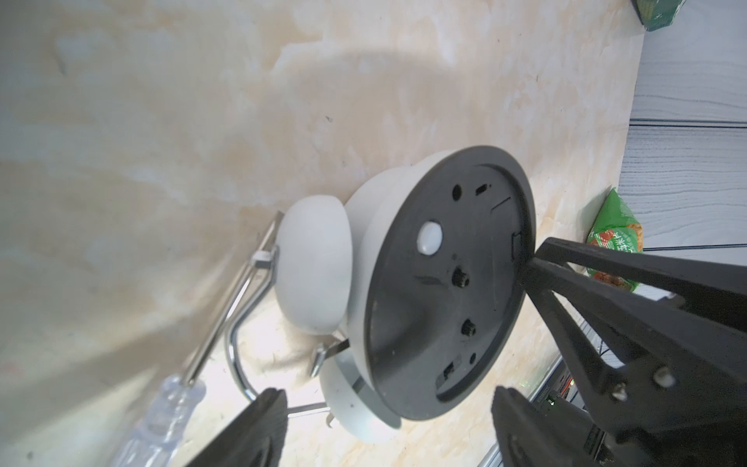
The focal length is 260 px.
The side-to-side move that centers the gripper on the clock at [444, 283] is 2.5 centimeters right.
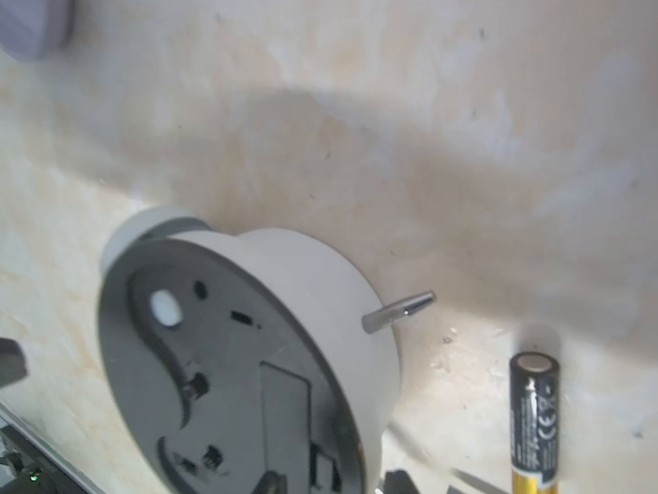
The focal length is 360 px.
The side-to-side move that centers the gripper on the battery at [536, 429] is 6.2 centimeters right.
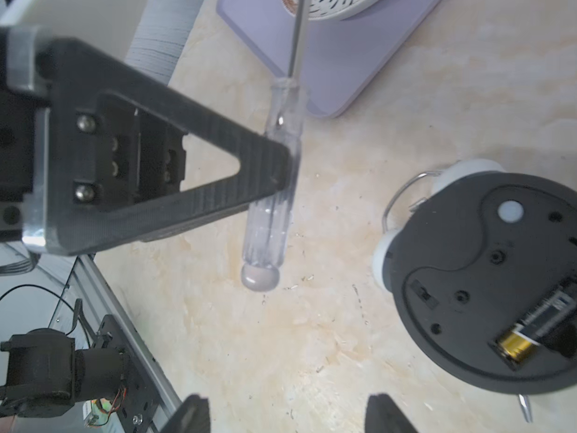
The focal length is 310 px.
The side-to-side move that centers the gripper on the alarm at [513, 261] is 12.2 centimeters right.
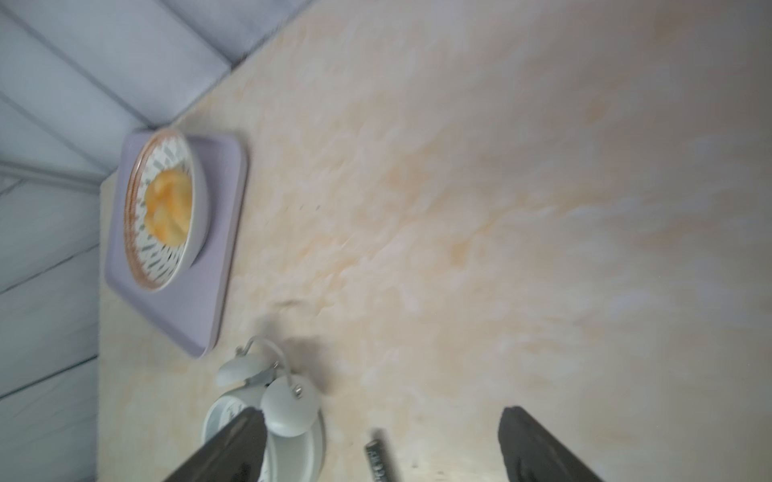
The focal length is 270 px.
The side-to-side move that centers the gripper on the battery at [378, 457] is 0.4 centimeters left.
